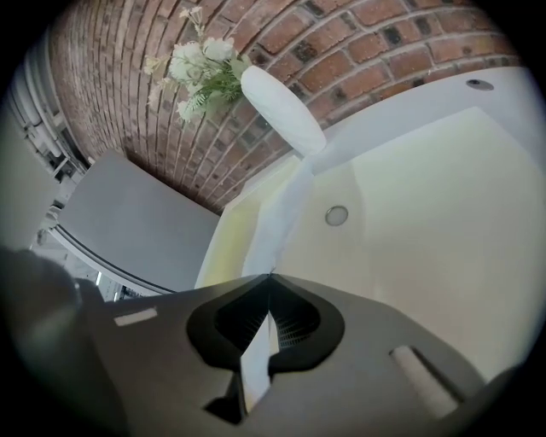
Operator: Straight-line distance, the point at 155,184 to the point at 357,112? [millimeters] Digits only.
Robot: 910
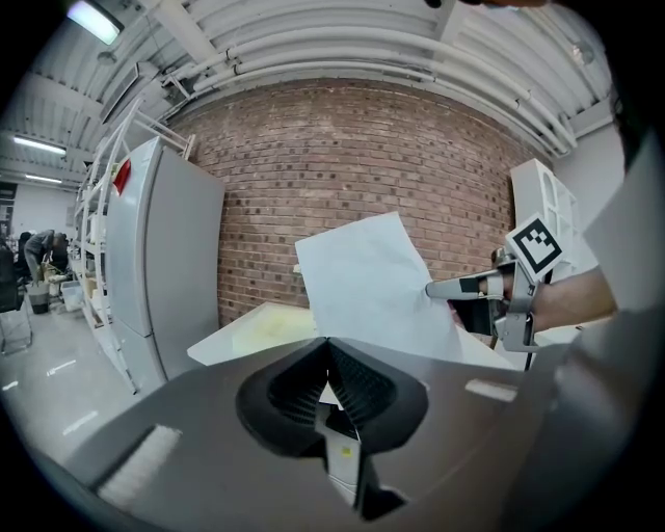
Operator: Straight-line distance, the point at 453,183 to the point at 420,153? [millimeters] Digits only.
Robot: 307
